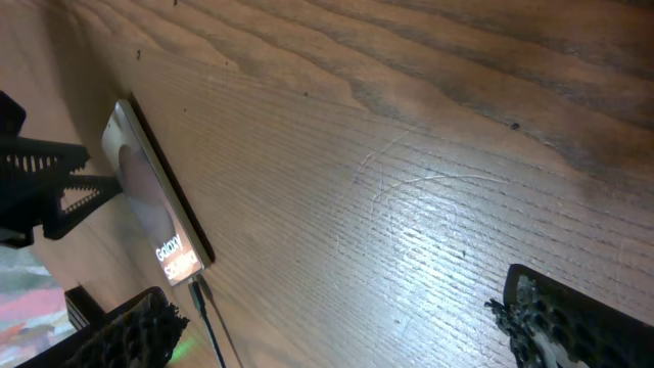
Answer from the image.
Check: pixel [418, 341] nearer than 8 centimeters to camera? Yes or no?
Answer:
No.
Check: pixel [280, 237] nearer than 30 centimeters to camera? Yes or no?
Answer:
Yes.
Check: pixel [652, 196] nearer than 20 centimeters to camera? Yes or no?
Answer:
Yes.
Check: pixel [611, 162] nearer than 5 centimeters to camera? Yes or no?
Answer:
No.
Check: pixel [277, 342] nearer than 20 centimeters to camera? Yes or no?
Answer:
No.
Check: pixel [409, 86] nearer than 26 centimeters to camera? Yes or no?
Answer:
Yes.
